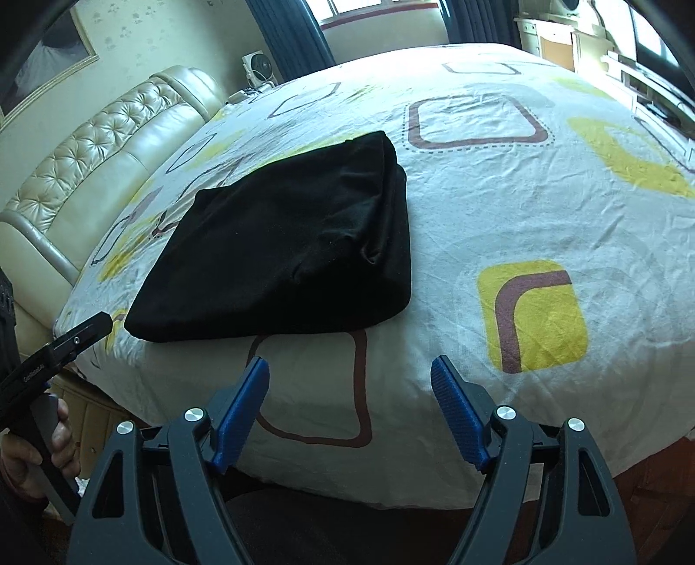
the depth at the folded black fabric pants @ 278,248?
7.5 inches
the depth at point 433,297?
6.9 inches
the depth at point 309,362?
7.0 inches
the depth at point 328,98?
23.1 inches
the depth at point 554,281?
5.8 inches
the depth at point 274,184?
9.2 inches
